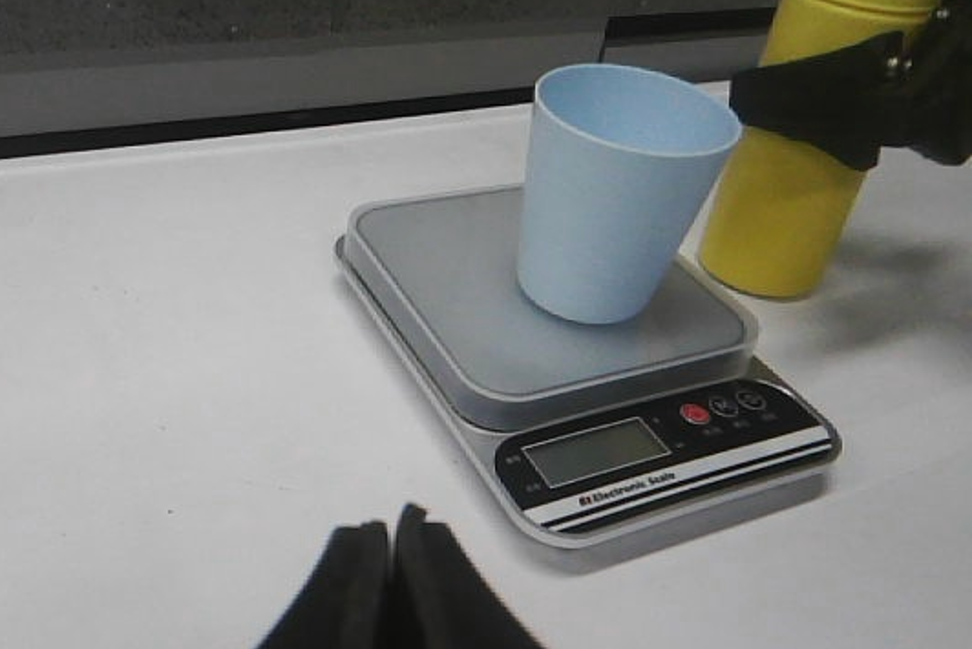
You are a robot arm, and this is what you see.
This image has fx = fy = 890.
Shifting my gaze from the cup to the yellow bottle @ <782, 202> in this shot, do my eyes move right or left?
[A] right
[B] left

A

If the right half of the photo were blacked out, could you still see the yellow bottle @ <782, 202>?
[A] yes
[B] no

B

